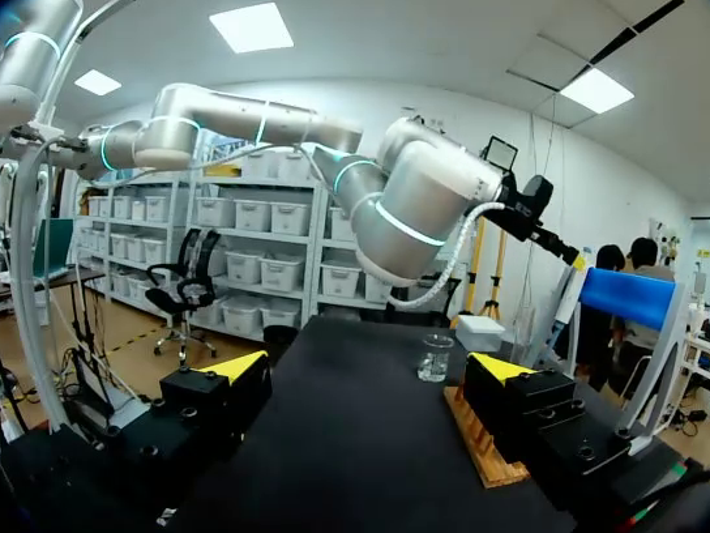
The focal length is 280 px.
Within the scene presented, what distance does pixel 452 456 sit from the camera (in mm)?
285

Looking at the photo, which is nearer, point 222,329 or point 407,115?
point 222,329

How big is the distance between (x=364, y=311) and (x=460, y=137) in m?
1.87

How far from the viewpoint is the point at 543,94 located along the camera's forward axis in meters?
1.79

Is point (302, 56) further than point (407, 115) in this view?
No

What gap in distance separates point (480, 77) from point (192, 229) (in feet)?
9.31

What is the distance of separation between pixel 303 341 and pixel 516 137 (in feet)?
9.40

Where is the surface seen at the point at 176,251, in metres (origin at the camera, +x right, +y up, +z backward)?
(-1.686, 0.132, -2.210)

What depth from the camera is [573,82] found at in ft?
4.55

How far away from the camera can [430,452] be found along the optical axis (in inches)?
11.69

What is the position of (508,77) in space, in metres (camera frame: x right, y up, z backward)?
(1.353, 1.696, -1.754)

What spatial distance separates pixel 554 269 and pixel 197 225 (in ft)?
11.58

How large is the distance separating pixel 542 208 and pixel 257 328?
219.5 centimetres

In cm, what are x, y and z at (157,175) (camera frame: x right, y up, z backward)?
(-193.8, 86.0, -206.7)

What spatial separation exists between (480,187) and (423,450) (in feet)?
1.23

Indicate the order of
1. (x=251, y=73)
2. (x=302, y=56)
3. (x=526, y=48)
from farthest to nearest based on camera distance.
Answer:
(x=251, y=73) → (x=302, y=56) → (x=526, y=48)

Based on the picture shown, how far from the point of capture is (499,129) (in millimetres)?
2293

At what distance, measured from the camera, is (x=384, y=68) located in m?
2.09

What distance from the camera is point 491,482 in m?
0.22

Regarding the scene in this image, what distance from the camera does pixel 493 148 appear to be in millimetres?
1604

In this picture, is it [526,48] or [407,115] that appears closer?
[526,48]

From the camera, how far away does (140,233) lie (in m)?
2.45

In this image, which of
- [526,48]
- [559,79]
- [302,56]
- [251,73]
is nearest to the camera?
[526,48]
